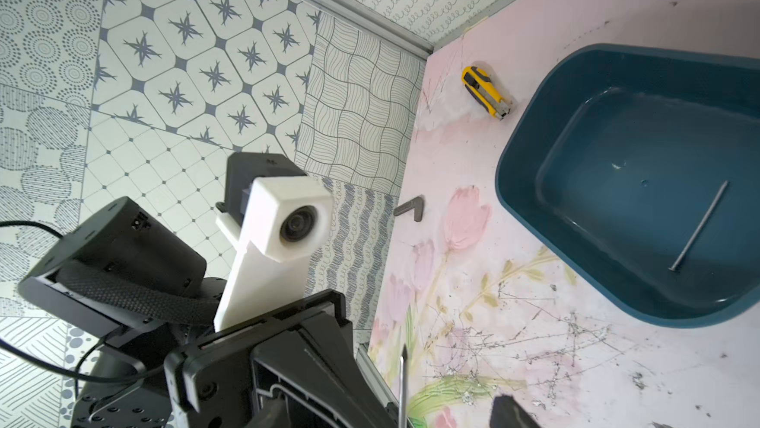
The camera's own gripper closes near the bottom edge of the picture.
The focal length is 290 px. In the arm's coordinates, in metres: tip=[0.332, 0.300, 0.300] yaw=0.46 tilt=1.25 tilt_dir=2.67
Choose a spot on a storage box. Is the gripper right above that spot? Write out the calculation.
Storage box: at (526, 143)
Where the gripper would land: (711, 397)
Gap right in the image ~ -0.065 m
Gap up in the image ~ 0.254 m
Image right, in the arm's axes = (cos(yaw), sin(yaw)) = (cos(0.46), sin(0.46)) = (0.896, 0.444)
Image up, in the arm's axes = (-sin(yaw), cos(yaw)) = (-0.444, 0.896)
Move = gap right * image right + gap up * image up = -0.065 * (0.896, 0.444) + 0.254 * (-0.444, 0.896) = (-0.171, 0.199) m
New position = tip + move = (0.332, 0.300) + (-0.171, 0.199) = (0.161, 0.499) m
Distance to move = sqrt((-0.171)**2 + 0.199**2) = 0.262 m
Lined up (within 0.02 m)? 0.262 >= 0.02, so no
